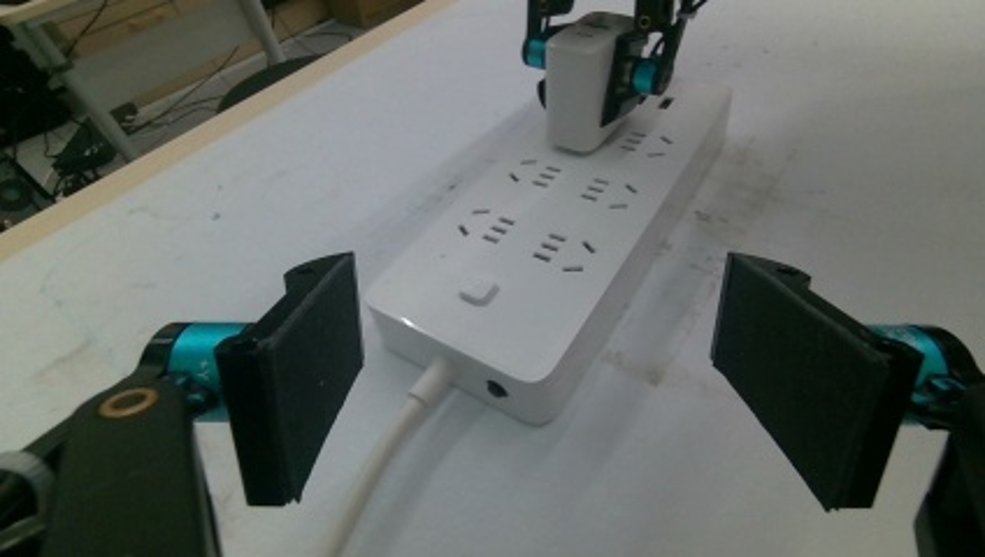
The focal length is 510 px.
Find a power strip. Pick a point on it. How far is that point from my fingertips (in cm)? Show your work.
Where the fingertips would meet: at (535, 311), depth ≈ 11.4 cm
Power strip: at (505, 295), depth ≈ 19.3 cm
Forward = object depth - fingertip depth = 19.3 - 11.4 = 7.9 cm
Right of the fingertips ≈ -0.5 cm
Down from the fingertips ≈ -0.1 cm
Distance = sqrt(forward^2 + right^2 + down^2) = sqrt(7.9^2 + (-0.5)^2 + (-0.1)^2) = 7.9 cm
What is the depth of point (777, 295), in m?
0.087
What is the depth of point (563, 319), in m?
0.182
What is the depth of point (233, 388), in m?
0.070
